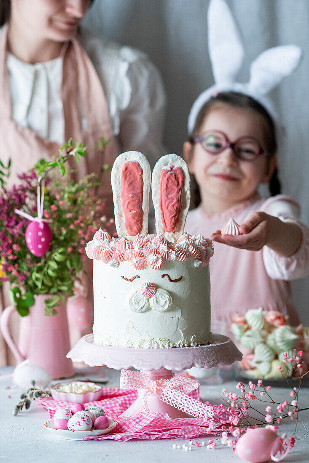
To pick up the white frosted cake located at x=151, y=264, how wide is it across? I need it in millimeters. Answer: It measures about 149mm.
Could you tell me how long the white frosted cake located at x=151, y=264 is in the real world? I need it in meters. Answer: 0.253m, roughly.
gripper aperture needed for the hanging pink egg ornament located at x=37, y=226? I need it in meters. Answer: I'd estimate 0.034m.
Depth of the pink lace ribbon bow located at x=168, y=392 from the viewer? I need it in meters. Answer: Somewhere near 1.085m.
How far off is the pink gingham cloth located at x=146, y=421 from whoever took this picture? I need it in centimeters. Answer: I'd say 106.0cm.
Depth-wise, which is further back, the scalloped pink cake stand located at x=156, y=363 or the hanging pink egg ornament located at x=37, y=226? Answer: The more distant is the hanging pink egg ornament.
